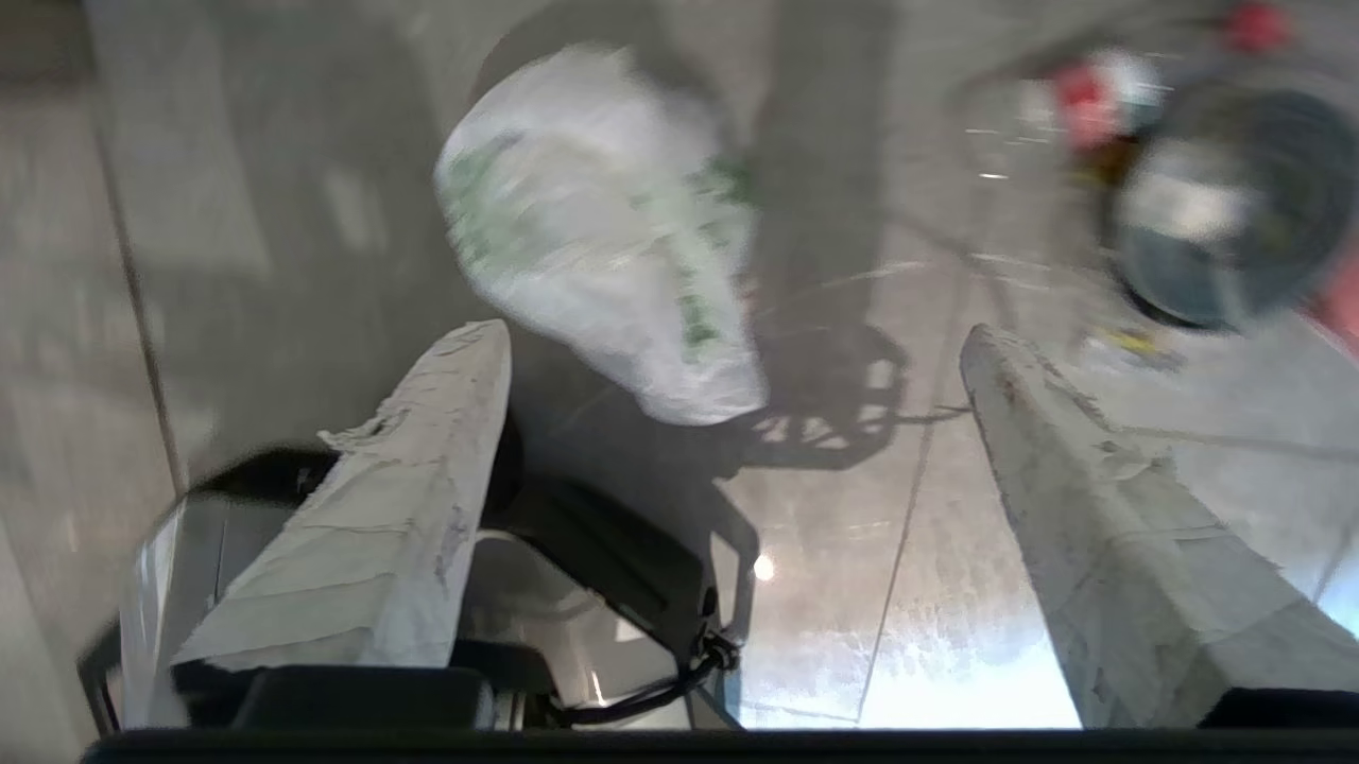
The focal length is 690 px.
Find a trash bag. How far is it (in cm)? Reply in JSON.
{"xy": [587, 184], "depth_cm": 44.4}
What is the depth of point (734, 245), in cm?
49.3
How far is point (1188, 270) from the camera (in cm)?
50.7
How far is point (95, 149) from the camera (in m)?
0.663
